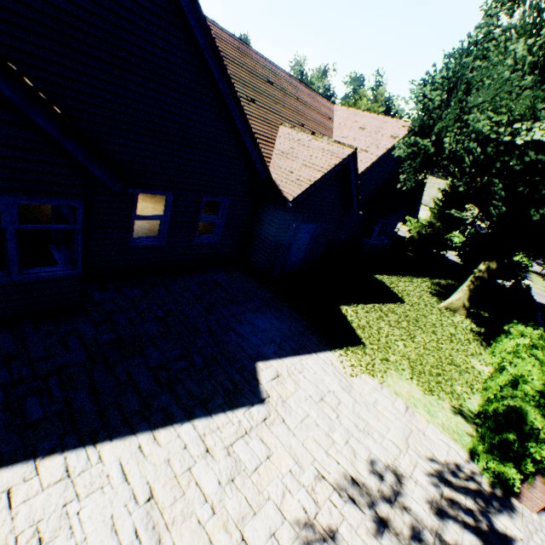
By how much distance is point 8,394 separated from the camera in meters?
4.26

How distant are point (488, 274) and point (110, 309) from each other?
1580 centimetres

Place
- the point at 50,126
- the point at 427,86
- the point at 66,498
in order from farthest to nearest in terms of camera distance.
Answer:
1. the point at 427,86
2. the point at 50,126
3. the point at 66,498

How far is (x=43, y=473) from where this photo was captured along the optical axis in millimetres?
3594

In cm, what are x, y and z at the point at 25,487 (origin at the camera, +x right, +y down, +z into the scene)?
(-310, 270, 342)

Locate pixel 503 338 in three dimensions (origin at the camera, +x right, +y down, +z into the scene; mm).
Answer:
(9068, 2588, 10688)

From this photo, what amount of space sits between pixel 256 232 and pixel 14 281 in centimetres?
700

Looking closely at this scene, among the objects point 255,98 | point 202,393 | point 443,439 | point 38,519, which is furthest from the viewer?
point 255,98

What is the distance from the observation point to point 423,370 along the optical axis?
8.54 m

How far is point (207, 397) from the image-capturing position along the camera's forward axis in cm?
534

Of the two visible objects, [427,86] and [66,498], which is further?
[427,86]

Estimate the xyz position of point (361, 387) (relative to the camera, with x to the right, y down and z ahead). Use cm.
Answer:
(228, 296, 699)

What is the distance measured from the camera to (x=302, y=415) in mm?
5672

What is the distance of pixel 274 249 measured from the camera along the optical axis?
10383mm

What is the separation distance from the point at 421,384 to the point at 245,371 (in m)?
5.27

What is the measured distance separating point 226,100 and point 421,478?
369 inches

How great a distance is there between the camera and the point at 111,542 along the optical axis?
326 cm

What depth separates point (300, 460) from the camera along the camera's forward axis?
4.85 m

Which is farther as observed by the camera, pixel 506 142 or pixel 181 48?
pixel 506 142

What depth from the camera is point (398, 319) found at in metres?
11.2

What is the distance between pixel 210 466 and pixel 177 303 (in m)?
4.25

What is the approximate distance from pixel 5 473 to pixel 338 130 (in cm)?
1788

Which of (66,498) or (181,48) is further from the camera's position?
(181,48)
